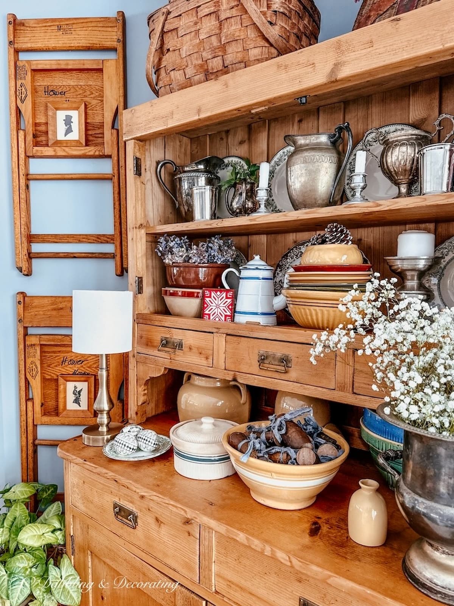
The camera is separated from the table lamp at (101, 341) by 64.2 in.
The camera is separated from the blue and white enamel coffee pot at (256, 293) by 62.3 in.
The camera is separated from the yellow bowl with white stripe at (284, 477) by 49.6 in.
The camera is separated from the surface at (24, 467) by 86.5 in.
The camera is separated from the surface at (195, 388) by 67.7 in.
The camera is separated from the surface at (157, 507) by 55.4 in.
